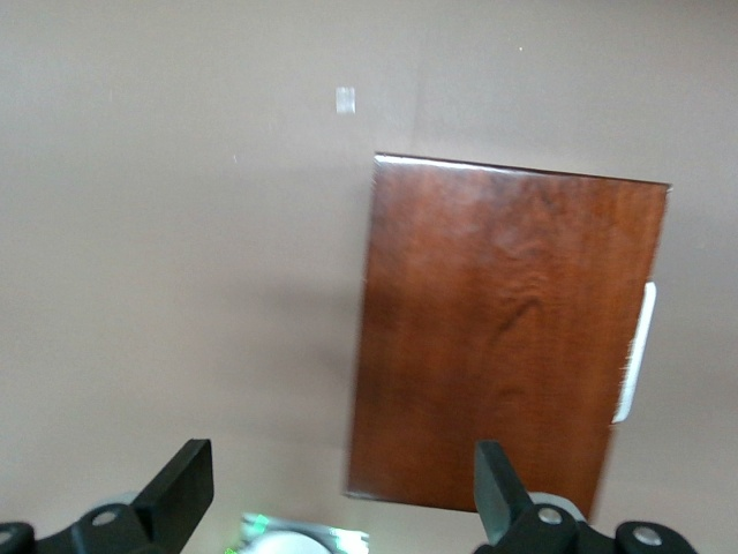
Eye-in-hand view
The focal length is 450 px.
estimated depth of the point at (348, 37) (cm):
56.1
farther from lens, the point at (501, 251) or the point at (336, 361):
point at (336, 361)
camera depth of the box at (507, 334) (cm):
41.2
